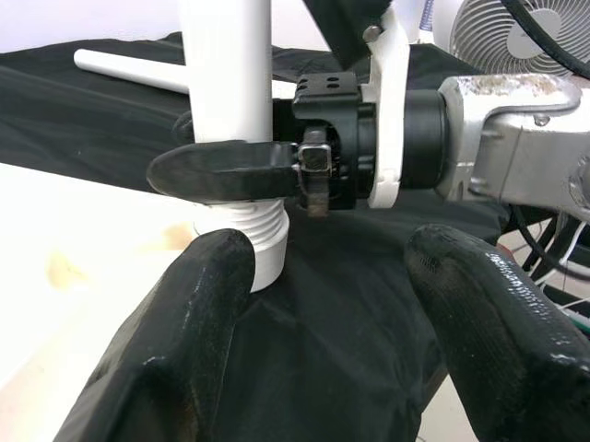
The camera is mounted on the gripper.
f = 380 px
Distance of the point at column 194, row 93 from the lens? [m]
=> 0.149 m
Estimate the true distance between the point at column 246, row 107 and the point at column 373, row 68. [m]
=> 0.051 m
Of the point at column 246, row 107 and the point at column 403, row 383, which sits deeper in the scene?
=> the point at column 403, row 383
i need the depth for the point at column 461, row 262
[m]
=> 0.074 m
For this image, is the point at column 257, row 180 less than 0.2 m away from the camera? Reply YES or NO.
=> YES
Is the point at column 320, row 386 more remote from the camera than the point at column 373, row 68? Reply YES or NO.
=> YES
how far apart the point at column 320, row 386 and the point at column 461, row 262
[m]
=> 0.119 m
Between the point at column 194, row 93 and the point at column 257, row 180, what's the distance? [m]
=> 0.043 m
